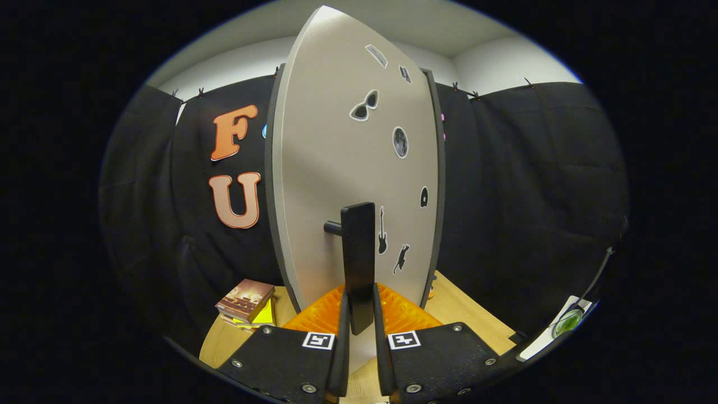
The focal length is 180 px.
Prompt: What's the camera depth reading for the point at <258, 311>?
Response: approximately 0.266 m

